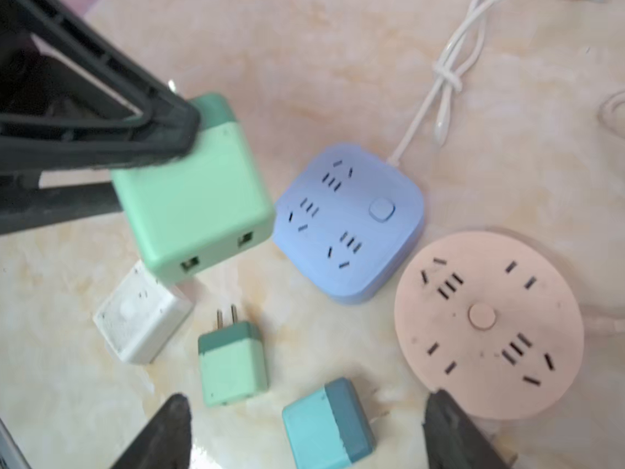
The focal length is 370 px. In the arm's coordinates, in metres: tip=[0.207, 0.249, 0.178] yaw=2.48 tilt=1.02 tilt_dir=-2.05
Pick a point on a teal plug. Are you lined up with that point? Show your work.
Teal plug: pixel (329, 430)
Where the gripper would land if lowered straight down: (378, 423)
Offset right in the picture ≈ -0.026 m
Offset up in the picture ≈ -0.002 m
Picture right, in the arm's axes = (cos(yaw), sin(yaw)) = (cos(2.48), sin(2.48)) = (-0.789, 0.614)
Picture up, in the arm's axes = (-sin(yaw), cos(yaw)) = (-0.614, -0.789)
Move = offset right × picture right + offset up × picture up = -0.026 × (-0.789, 0.614) + (-0.002) × (-0.614, -0.789) = (0.022, -0.014) m
Goal = tip + move = (0.207, 0.249) + (0.022, -0.014) = (0.229, 0.235) m
Length of the move = √(0.022² + (-0.014)²) = 0.026 m
Lined up (within 0.02 m)? 0.026 ≥ 0.02, so no
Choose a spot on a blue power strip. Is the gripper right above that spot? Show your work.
Blue power strip: pixel (351, 220)
Where the gripper would land if lowered straight down: (378, 423)
Offset right in the picture ≈ -0.002 m
Offset up in the picture ≈ 0.119 m
Picture right, in the arm's axes = (cos(yaw), sin(yaw)) = (cos(2.48), sin(2.48)) = (-0.789, 0.614)
Picture up, in the arm's axes = (-sin(yaw), cos(yaw)) = (-0.614, -0.789)
Move = offset right × picture right + offset up × picture up = -0.002 × (-0.789, 0.614) + 0.119 × (-0.614, -0.789) = (-0.071, -0.095) m
Goal = tip + move = (0.207, 0.249) + (-0.071, -0.095) = (0.136, 0.154) m
Length of the move = √((-0.071)² + (-0.095)²) = 0.119 m
Lined up (within 0.02 m)? 0.119 ≥ 0.02, so no
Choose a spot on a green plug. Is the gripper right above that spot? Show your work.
Green plug: pixel (202, 191)
Where the gripper would land if lowered straight down: (378, 423)
Offset right in the picture ≈ -0.023 m
Offset up in the picture ≈ 0.053 m
Picture right, in the arm's axes = (cos(yaw), sin(yaw)) = (cos(2.48), sin(2.48)) = (-0.789, 0.614)
Picture up, in the arm's axes = (-sin(yaw), cos(yaw)) = (-0.614, -0.789)
Move = offset right × picture right + offset up × picture up = -0.023 × (-0.789, 0.614) + 0.053 × (-0.614, -0.789) = (-0.014, -0.056) m
Goal = tip + move = (0.207, 0.249) + (-0.014, -0.056) = (0.193, 0.193) m
Length of the move = √((-0.014)² + (-0.056)²) = 0.058 m
Lined up (within 0.02 m)? 0.058 ≥ 0.02, so no
